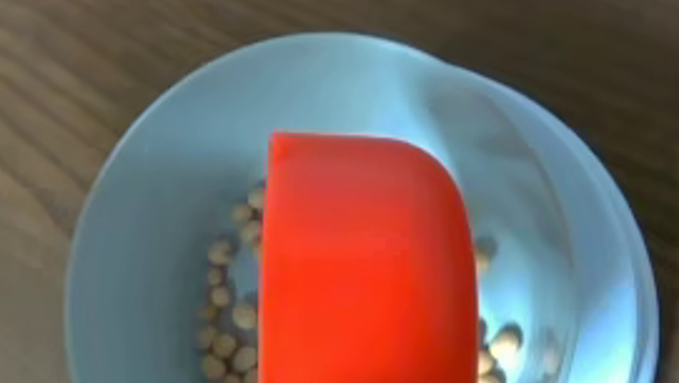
depth to point (407, 188) (centimeters): 11.9
distance camera to point (635, 16) (centimeters): 25.3
range to point (557, 321) (centimeters): 19.1
point (331, 88) depth value (centimeters): 20.0
camera range to point (354, 354) (centimeters): 10.6
camera proximity point (3, 199) vs point (670, 63): point (670, 63)
